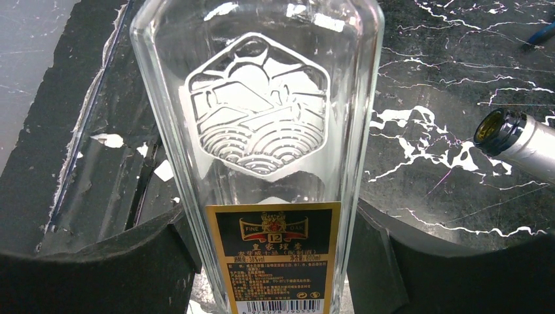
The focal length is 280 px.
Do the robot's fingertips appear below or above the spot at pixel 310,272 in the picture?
The robot's fingertips appear above the spot at pixel 310,272 in the picture.
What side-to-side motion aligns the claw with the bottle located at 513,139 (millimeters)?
About 131 millimeters right.
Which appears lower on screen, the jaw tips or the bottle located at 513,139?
The jaw tips are lower in the photo.
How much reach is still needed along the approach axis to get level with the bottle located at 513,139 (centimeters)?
2.5 centimeters or so.
